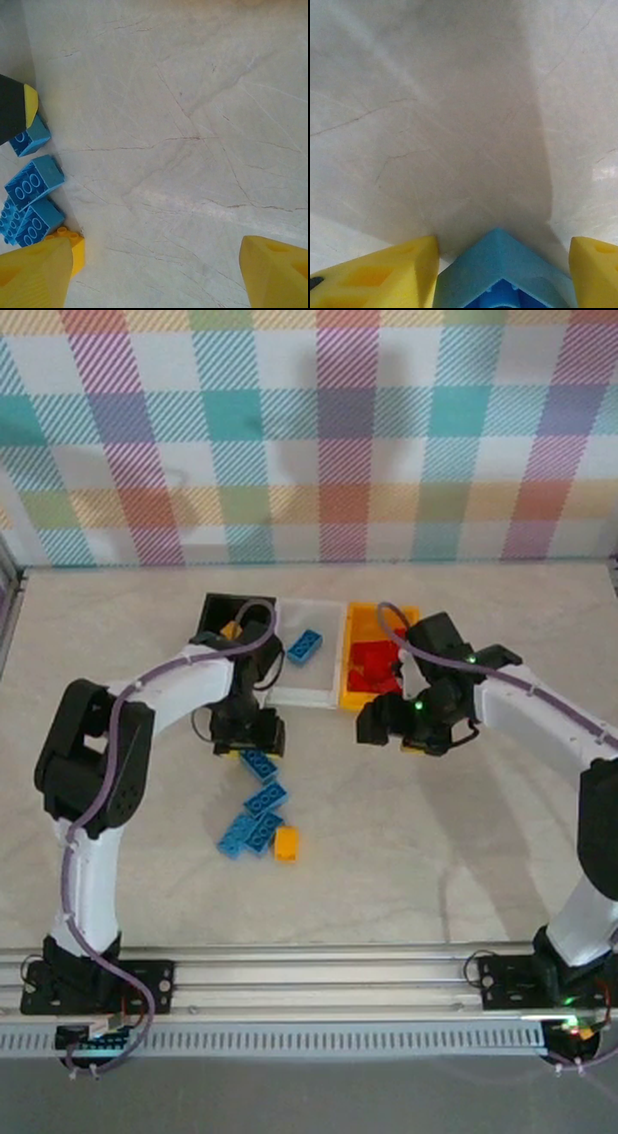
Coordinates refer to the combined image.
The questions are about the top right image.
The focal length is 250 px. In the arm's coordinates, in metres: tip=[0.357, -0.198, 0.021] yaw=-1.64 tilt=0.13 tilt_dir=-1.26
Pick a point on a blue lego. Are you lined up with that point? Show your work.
Blue lego: at (499, 270)
Going straight down, the gripper lands at: (504, 250)
Gap right in the picture ≈ -0.004 m
Gap up in the picture ≈ 0.009 m, ignoring height (the point only appears below the landing spot because of the viewpoint)
Picture right, in the arm's axes = (cos(yaw), sin(yaw)) = (cos(-1.64), sin(-1.64)) = (-0.069, -0.998)
Picture up, in the arm's axes = (-sin(yaw), cos(yaw)) = (0.998, -0.069)
Move = gap right * picture right + gap up * picture up = -0.004 * (-0.069, -0.998) + 0.009 * (0.998, -0.069) = (0.009, 0.003) m
Goal = tip + move = (0.357, -0.198) + (0.009, 0.003) = (0.366, -0.195) m
Length of the move = sqrt(0.009^2 + 0.003^2) = 0.009 m
Lined up (within 0.02 m)? 0.009 < 0.02, so yes
